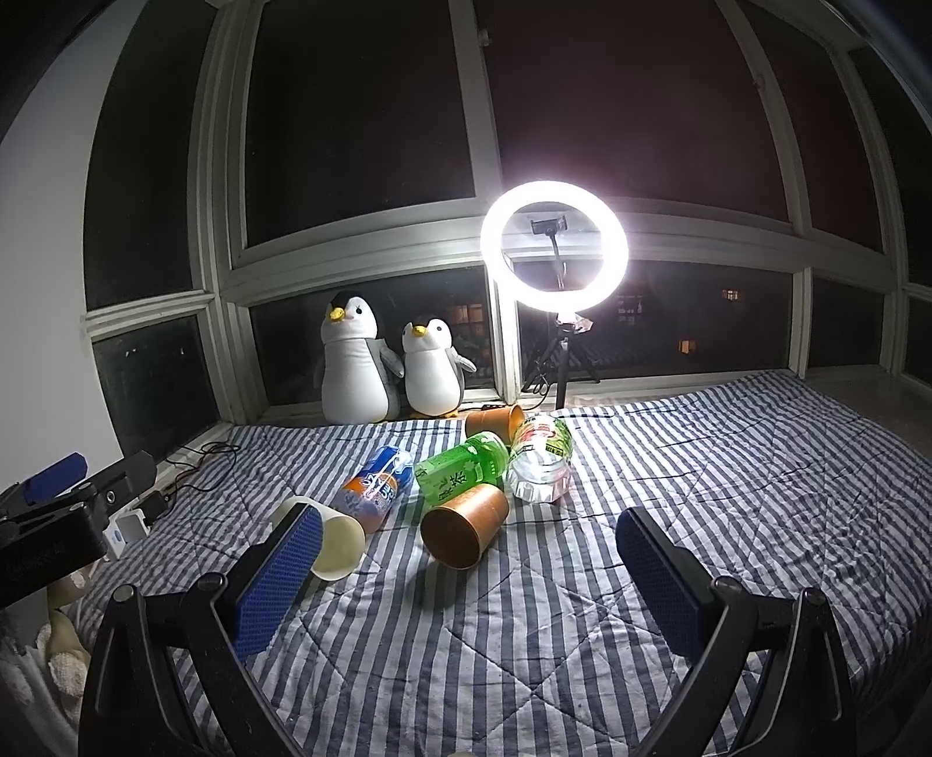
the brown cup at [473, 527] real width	6.3cm.
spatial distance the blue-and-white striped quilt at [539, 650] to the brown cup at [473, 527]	13.5cm.
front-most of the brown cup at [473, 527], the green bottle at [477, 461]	The brown cup.
